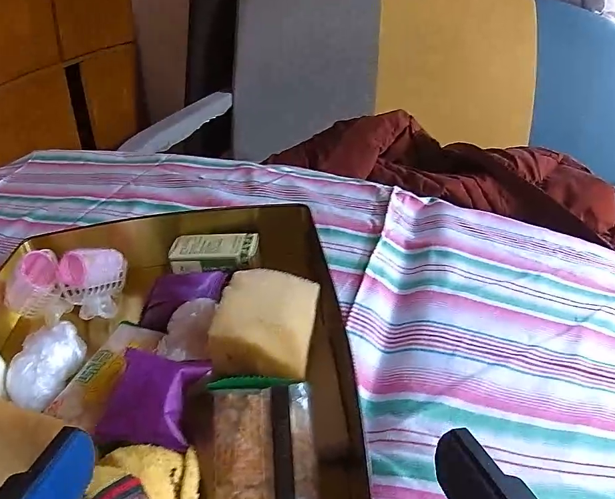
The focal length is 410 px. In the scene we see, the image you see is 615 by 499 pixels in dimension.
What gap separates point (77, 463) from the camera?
8.5 centimetres

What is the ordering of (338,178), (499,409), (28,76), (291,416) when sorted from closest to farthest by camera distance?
1. (291,416)
2. (499,409)
3. (338,178)
4. (28,76)

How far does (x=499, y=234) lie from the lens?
1.407ft

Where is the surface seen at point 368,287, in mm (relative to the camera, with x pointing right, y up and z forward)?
(51, -31, 339)

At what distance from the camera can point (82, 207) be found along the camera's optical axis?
48.6 cm

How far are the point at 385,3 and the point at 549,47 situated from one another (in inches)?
15.90

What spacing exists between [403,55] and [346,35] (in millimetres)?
145

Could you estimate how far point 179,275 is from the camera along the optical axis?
305 millimetres

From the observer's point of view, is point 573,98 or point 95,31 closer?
point 573,98

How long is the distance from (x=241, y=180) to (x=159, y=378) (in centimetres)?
35.4

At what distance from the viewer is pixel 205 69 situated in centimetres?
110.3

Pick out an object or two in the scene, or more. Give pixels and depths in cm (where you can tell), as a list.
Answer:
- rust-red quilted garment [480, 175]: 56.9 cm
- open gold tin [336, 376]
- table [567, 310]: 32.9 cm

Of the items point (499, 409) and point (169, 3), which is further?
point (169, 3)

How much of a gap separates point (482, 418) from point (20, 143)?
1.185 metres

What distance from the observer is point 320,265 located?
0.293 metres

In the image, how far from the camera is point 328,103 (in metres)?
0.987

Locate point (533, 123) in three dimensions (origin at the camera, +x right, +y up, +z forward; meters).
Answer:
(0.541, 0.315, 0.845)

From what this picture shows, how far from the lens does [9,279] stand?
279mm
